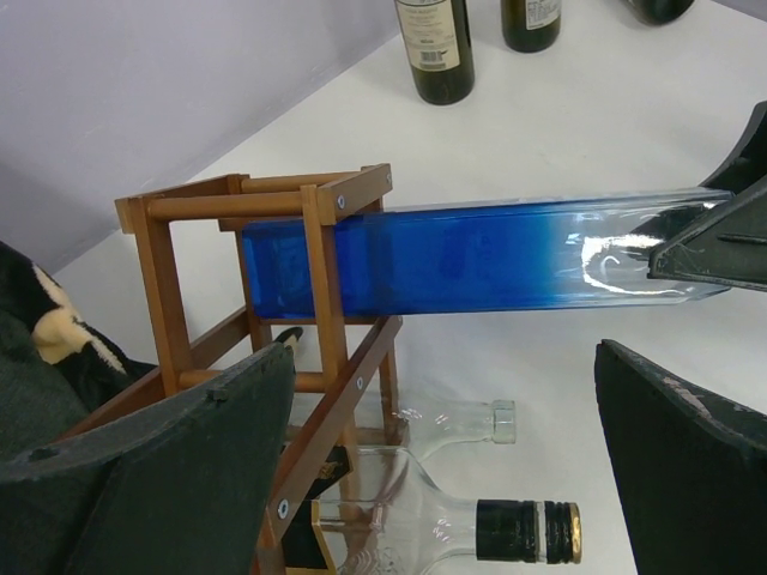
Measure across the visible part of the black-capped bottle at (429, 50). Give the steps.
Physical span ≈ 6.9 cm
Endpoints: (408, 54), (470, 45)
Apparent span = √((470 - 408)² + (54 - 45)²) = 63 px
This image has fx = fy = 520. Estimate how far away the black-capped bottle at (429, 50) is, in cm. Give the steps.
Depth = focal length · physical span / apparent span = 520 · 6.9 / 63 = 57.0 cm
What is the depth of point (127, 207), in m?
0.292
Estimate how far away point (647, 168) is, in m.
0.537
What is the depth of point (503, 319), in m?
0.477
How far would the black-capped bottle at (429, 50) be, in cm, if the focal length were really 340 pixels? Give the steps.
Depth = focal length · physical span / apparent span = 340 · 6.9 / 63 = 37.2 cm
